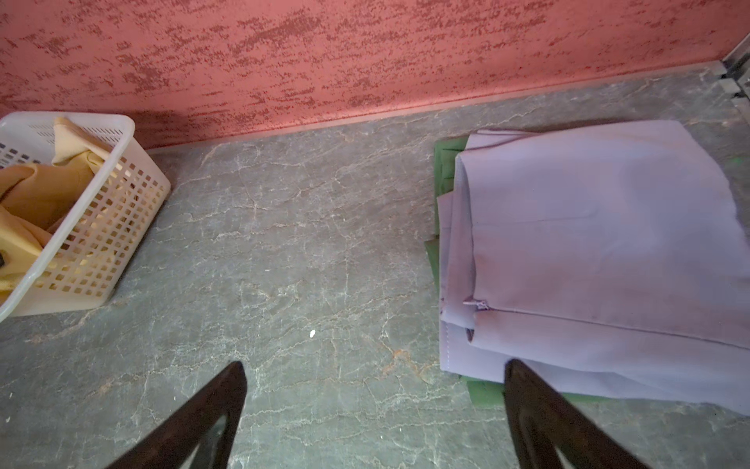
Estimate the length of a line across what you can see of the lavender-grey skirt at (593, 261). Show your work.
True size: about 20.9 cm
Edges: (593, 126), (593, 395)
Size in pixels = 395 - 126 = 269 px
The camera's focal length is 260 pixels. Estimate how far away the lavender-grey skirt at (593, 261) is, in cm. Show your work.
Distance = focal length * true size / size in pixels = 260 * 20.9 / 269 = 20.2 cm
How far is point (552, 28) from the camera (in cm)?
30.0
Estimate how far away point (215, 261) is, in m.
0.36
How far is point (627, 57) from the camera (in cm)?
32.7
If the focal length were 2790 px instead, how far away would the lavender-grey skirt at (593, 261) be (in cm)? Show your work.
Distance = focal length * true size / size in pixels = 2790 * 20.9 / 269 = 216.8 cm
